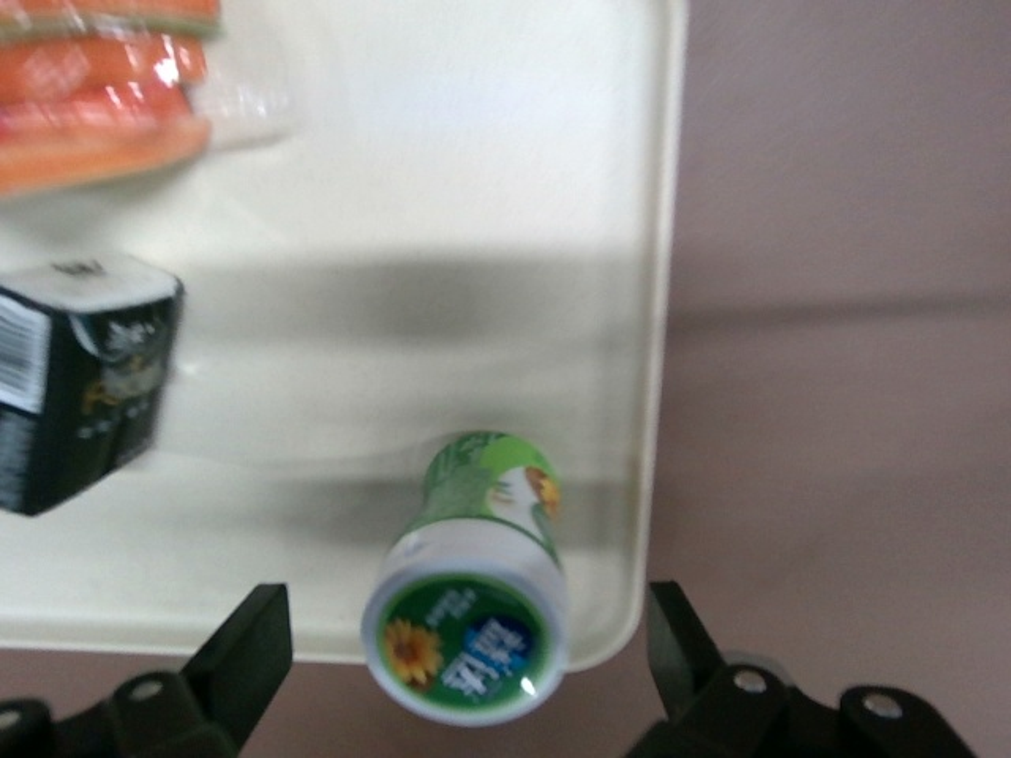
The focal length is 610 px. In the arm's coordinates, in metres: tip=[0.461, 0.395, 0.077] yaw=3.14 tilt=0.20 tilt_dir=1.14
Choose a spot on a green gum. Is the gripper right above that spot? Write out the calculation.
Green gum: pixel (474, 592)
Where the gripper would land: (474, 589)
Gap right in the picture: about 0.001 m
Gap up in the picture: about 0.003 m
Picture right, in the arm's axes = (cos(yaw), sin(yaw)) = (cos(3.14), sin(3.14)) = (-1.000, 0.002)
Picture up, in the arm's axes = (-sin(yaw), cos(yaw)) = (-0.002, -1.000)
Move = gap right * picture right + gap up * picture up = 0.001 * (-1.000, 0.002) + 0.003 * (-0.002, -1.000) = (-0.001, -0.003) m
Target = tip + move = (0.461, 0.395) + (-0.001, -0.003) = (0.460, 0.392) m
Length of the move = sqrt((-0.001)^2 + (-0.003)^2) = 0.003 m
Lined up (within 0.02 m)? 0.003 < 0.02, so yes
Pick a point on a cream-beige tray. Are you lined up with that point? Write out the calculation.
Cream-beige tray: pixel (474, 237)
Where the gripper would land: (474, 589)
Gap right in the picture: about -0.008 m
Gap up in the picture: about 0.081 m
Picture right, in the arm's axes = (cos(yaw), sin(yaw)) = (cos(3.14), sin(3.14)) = (-1.000, 0.002)
Picture up, in the arm's axes = (-sin(yaw), cos(yaw)) = (-0.002, -1.000)
Move = gap right * picture right + gap up * picture up = -0.008 * (-1.000, 0.002) + 0.081 * (-0.002, -1.000) = (0.008, -0.081) m
Target = tip + move = (0.461, 0.395) + (0.008, -0.081) = (0.469, 0.314) m
Length of the move = sqrt(0.008^2 + (-0.081)^2) = 0.081 m
Lined up (within 0.02 m)? 0.081 >= 0.02, so no
